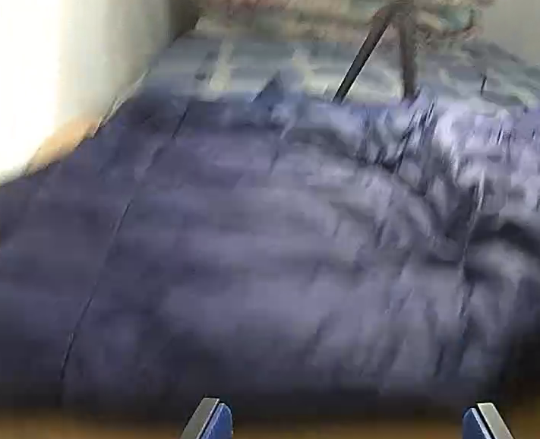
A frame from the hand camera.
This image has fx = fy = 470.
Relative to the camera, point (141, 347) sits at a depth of 18.7cm.
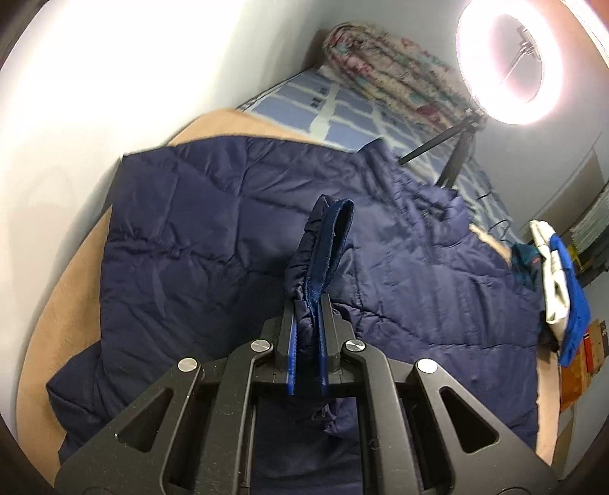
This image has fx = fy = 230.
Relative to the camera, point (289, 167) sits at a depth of 22.9cm.
